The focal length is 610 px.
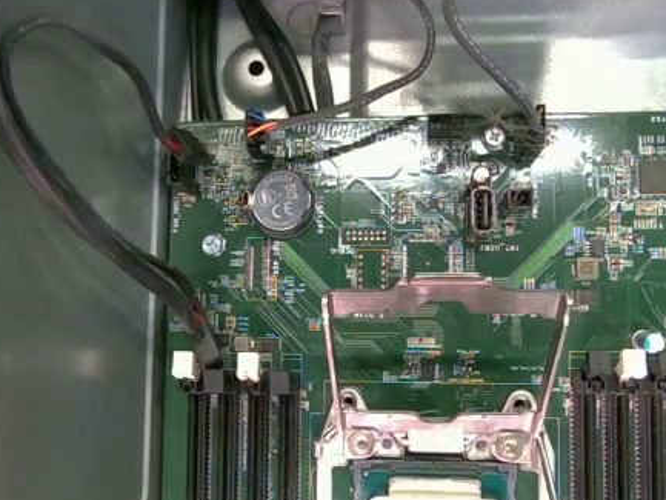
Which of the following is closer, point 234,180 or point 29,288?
point 29,288

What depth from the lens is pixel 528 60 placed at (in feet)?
0.717

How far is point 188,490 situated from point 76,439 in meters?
0.048

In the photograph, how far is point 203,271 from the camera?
0.664ft

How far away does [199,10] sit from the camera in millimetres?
228

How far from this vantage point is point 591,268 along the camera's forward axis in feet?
0.646

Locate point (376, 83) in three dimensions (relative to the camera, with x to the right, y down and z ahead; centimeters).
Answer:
(1.5, -5.8, 21.9)

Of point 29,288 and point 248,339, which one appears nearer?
point 29,288

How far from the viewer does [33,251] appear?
0.146 m

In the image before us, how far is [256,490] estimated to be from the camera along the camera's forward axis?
19.2cm

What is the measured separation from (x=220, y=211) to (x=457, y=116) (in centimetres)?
8.4

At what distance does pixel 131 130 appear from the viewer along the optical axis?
0.657 feet

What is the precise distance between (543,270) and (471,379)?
0.141 ft

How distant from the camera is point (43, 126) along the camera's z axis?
15.9 cm

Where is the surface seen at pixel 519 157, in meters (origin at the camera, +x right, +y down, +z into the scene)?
(0.061, -0.030, 0.202)

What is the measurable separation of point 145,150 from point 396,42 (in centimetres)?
9.5
